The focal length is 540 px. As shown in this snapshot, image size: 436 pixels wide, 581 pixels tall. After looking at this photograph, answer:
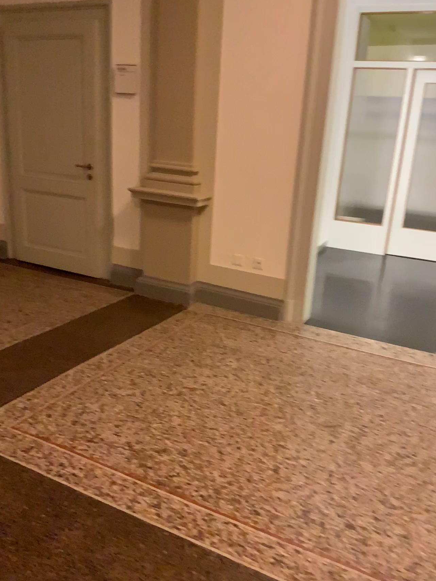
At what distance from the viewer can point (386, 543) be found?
1.99 m

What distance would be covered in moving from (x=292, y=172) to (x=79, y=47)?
2.08m

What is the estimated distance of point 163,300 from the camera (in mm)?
4429

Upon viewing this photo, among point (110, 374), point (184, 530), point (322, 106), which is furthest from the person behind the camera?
point (322, 106)

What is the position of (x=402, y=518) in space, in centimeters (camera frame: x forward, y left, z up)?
(213, -72, -89)

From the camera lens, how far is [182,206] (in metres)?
4.23

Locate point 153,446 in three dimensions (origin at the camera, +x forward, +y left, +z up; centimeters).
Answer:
(249, 29, -71)

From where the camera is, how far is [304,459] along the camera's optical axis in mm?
2463

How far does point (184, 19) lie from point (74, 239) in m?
2.08

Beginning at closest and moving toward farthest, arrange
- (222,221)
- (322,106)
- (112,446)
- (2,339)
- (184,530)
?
(184,530) < (112,446) < (2,339) < (322,106) < (222,221)

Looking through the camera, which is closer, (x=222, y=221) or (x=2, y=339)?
(x=2, y=339)

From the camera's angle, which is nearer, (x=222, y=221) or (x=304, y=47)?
(x=304, y=47)

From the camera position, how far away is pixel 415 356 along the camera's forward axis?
366cm

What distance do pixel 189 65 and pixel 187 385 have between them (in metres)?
2.39

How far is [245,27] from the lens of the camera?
149 inches

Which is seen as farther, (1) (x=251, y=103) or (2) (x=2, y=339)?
(1) (x=251, y=103)

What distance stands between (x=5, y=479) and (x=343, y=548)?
134cm

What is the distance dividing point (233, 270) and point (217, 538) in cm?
257

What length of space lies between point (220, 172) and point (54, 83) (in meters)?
1.71

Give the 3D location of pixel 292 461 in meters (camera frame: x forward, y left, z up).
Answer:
(2.44, -0.33, -0.77)

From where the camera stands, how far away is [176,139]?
421cm

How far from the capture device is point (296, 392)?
3.08 metres

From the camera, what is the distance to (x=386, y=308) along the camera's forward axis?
449cm
